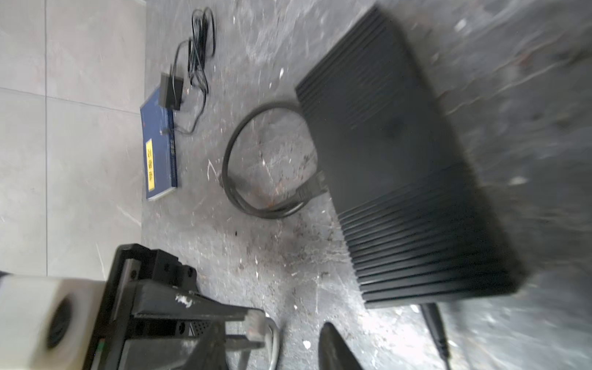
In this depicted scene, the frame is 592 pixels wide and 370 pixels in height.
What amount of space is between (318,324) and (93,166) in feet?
2.132

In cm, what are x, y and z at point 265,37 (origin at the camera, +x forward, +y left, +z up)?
(24.1, 3.1, 13.4)

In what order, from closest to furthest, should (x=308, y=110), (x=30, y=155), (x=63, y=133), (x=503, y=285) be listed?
1. (x=503, y=285)
2. (x=308, y=110)
3. (x=30, y=155)
4. (x=63, y=133)

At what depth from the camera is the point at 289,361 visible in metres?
0.213

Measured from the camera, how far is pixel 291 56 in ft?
0.713

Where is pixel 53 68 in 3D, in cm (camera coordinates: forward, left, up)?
(49.9, 53.4, 24.2)

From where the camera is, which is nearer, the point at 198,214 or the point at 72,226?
the point at 198,214

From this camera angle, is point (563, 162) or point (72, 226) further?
point (72, 226)

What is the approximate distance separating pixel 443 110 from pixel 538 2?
0.158 ft

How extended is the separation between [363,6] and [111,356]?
25.5 centimetres

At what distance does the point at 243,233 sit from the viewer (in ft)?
0.864

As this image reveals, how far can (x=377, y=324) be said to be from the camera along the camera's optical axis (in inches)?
6.32

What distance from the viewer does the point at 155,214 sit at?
0.489 m

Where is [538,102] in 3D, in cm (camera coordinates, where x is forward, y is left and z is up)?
(11.6, -10.1, 3.2)

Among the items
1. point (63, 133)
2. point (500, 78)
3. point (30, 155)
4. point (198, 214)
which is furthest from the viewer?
point (63, 133)

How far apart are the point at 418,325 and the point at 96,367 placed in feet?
0.599

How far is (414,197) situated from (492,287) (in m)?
0.042

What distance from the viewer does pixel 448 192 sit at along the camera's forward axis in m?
0.113

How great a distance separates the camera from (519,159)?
11.9cm

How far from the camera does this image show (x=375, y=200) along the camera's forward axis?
135mm

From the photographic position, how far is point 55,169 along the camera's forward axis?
0.510 m

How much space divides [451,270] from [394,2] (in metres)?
0.145

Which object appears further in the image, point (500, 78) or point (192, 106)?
point (192, 106)
